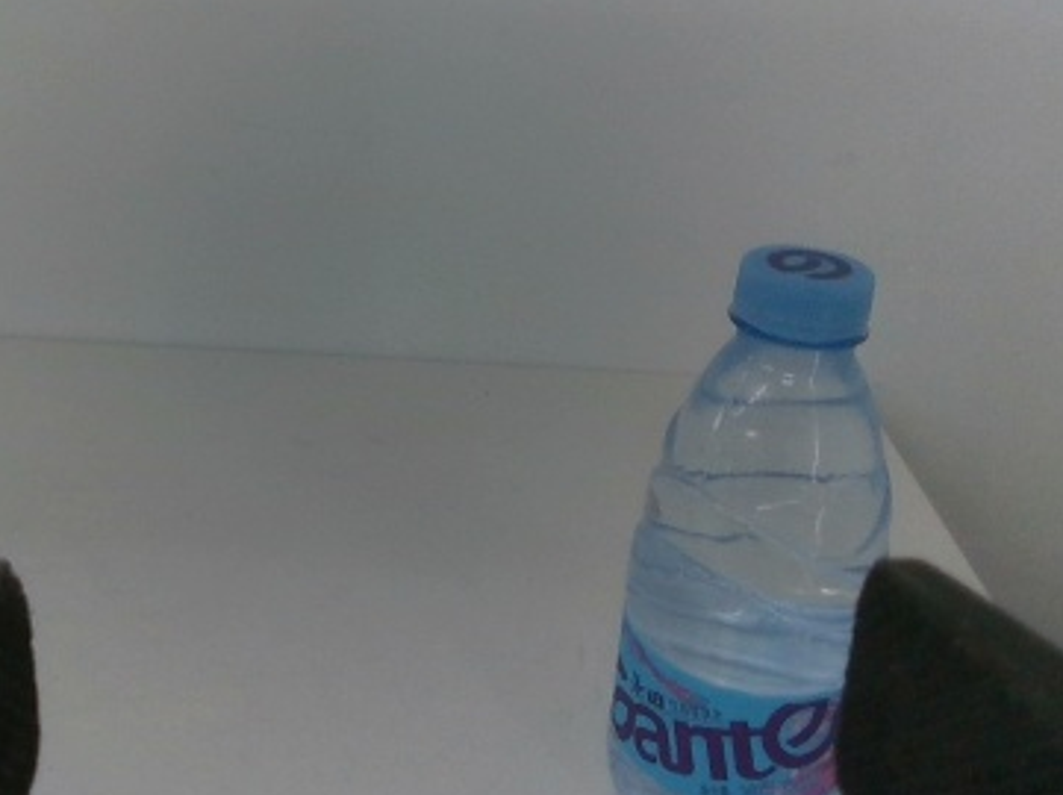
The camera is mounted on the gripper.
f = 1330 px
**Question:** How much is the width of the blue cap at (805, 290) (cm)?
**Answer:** 3.0 centimeters.

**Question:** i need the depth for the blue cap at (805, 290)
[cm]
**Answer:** 30.9 centimeters.

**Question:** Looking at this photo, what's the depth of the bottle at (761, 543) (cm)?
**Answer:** 32.5 centimeters.

